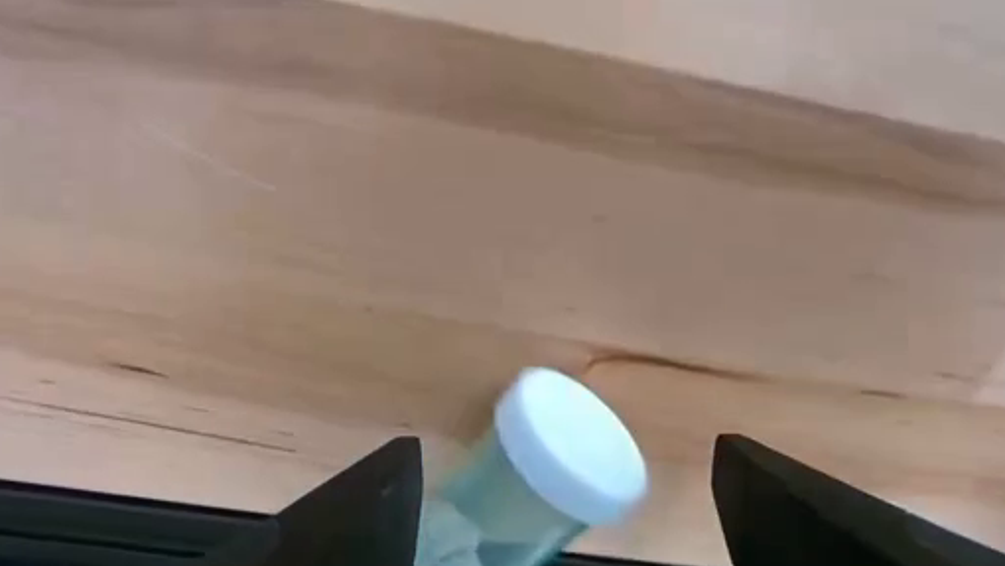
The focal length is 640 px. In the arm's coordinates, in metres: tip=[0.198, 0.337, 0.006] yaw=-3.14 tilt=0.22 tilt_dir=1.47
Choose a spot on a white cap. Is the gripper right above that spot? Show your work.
White cap: at (566, 440)
Spot straight below the gripper: (578, 459)
Offset right in the picture ≈ -0.002 m
Offset up in the picture ≈ 0.004 m
Picture right, in the arm's axes = (cos(yaw), sin(yaw)) = (cos(-3.14), sin(-3.14)) = (-1.000, -0.002)
Picture up, in the arm's axes = (-sin(yaw), cos(yaw)) = (0.002, -1.000)
Move = offset right × picture right + offset up × picture up = -0.002 × (-1.000, -0.002) + 0.004 × (0.002, -1.000) = (0.002, -0.004) m
Target = tip + move = (0.198, 0.337) + (0.002, -0.004) = (0.200, 0.333) m
Length of the move = √(0.002² + (-0.004)²) = 0.004 m
Lined up (within 0.02 m)? 0.004 < 0.02, so yes
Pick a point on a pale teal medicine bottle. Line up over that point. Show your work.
Pale teal medicine bottle: at (548, 482)
Spot straight below the gripper: (578, 459)
Offset right in the picture ≈ -0.005 m
Offset up in the picture ≈ 0.000 m
Picture right, in the arm's axes = (cos(yaw), sin(yaw)) = (cos(-3.14), sin(-3.14)) = (-1.000, -0.002)
Picture up, in the arm's axes = (-sin(yaw), cos(yaw)) = (0.002, -1.000)
Move = offset right × picture right + offset up × picture up = -0.005 × (-1.000, -0.002) + 0.000 × (0.002, -1.000) = (0.005, 0.000) m
Target = tip + move = (0.198, 0.337) + (0.005, 0.000) = (0.203, 0.337) m
Length of the move = √(0.005² + 0.000²) = 0.005 m
Lined up before the move (within 0.02 m)? 0.005 < 0.02, so yes
